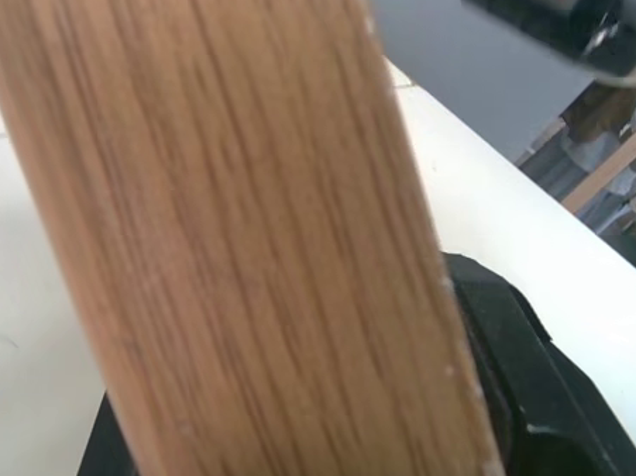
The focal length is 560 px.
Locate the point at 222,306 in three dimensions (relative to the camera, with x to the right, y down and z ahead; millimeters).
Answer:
(-10, 7, 56)

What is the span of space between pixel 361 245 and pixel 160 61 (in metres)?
0.03

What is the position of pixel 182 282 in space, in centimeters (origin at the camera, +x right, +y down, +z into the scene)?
(-1.4, 0.4, 5.5)

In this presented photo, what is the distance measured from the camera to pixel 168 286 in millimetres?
55

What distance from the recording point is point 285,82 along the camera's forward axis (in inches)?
2.17

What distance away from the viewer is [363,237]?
0.06 m

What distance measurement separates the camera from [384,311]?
0.189 feet

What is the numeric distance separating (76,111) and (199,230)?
0.66 inches

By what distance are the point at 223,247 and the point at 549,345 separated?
44 millimetres

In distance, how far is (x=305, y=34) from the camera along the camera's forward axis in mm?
55

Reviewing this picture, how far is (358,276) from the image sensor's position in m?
0.06

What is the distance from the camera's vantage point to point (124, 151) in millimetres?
54

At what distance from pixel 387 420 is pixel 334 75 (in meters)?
0.04

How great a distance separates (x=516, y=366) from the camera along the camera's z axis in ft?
0.22

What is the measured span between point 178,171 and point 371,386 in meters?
0.03

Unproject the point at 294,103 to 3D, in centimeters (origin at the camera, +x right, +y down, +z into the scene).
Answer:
(-0.2, -1.4, 5.5)

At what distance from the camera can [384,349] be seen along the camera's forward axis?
5.8 centimetres
